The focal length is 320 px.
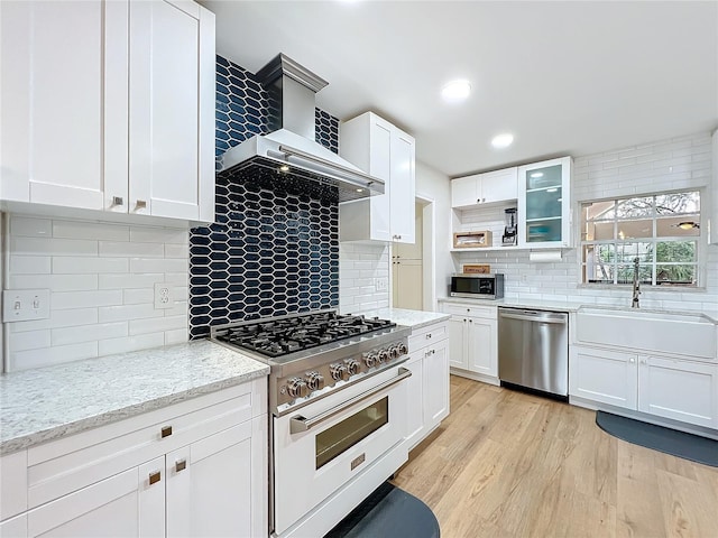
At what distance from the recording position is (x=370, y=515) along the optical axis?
5.58 ft

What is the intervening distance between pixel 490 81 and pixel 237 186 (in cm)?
173

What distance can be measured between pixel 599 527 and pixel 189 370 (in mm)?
2153

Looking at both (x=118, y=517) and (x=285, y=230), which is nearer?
(x=118, y=517)

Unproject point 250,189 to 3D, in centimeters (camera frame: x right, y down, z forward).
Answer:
(-66, -48, 193)

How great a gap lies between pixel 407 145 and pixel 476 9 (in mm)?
1201

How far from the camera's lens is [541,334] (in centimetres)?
312

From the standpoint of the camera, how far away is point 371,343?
5.68ft

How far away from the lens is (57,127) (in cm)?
105

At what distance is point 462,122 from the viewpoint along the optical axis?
102 inches

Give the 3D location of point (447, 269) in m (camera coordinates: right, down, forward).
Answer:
(1.13, 0.01, 4.06)

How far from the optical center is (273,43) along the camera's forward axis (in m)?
1.71

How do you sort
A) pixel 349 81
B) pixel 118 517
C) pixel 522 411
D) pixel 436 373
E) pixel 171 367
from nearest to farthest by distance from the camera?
pixel 118 517, pixel 171 367, pixel 349 81, pixel 436 373, pixel 522 411

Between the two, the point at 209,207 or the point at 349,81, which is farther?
the point at 349,81

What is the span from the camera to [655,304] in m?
3.03

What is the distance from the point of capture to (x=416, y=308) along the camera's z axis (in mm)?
4172

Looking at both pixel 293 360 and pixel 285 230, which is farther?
pixel 285 230

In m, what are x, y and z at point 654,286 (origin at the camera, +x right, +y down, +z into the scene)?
(2.88, 0.17, 3.08)

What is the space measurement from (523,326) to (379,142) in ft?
7.60

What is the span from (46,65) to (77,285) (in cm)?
82

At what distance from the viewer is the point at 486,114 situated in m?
2.47

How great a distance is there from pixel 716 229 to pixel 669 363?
1140mm

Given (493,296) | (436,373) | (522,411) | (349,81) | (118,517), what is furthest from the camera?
(493,296)
